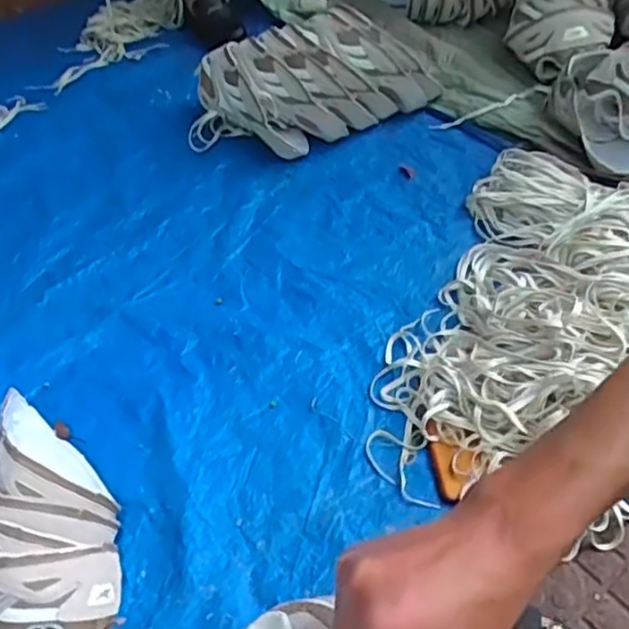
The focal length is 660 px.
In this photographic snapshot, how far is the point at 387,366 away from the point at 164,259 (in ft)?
1.376

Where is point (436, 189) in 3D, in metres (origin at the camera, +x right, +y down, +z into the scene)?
(0.202, -0.207, 1.089)

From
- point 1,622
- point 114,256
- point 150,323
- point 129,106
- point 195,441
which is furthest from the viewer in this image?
point 129,106

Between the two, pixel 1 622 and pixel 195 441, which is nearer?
pixel 1 622

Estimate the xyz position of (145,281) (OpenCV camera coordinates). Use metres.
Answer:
(-0.269, -0.052, 1.041)

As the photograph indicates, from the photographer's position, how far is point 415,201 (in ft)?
3.534

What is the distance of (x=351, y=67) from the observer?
1.131 metres

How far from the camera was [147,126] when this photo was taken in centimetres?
123.6

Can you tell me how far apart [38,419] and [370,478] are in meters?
0.438

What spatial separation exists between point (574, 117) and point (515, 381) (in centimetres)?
52.9

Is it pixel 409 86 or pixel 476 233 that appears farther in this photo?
pixel 409 86

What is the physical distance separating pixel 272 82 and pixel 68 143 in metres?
0.438

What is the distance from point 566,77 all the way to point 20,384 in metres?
0.994

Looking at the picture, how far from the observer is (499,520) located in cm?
28.5

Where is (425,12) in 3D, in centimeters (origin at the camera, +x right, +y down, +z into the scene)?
(24.6, -66.8, 144.6)

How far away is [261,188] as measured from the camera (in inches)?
44.60

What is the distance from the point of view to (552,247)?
947 mm

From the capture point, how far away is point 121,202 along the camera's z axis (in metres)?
1.145

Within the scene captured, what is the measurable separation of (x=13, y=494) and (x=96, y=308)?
15.79 inches

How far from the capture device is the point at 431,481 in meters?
0.782

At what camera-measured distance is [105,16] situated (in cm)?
146.3

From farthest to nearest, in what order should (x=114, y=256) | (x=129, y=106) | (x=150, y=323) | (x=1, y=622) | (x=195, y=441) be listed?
(x=129, y=106)
(x=114, y=256)
(x=150, y=323)
(x=195, y=441)
(x=1, y=622)

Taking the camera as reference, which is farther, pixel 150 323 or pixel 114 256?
pixel 114 256
